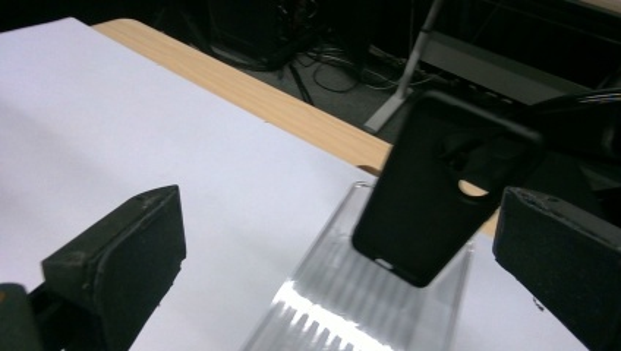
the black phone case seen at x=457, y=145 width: 2.9 inches
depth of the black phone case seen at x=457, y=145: 7.4 inches
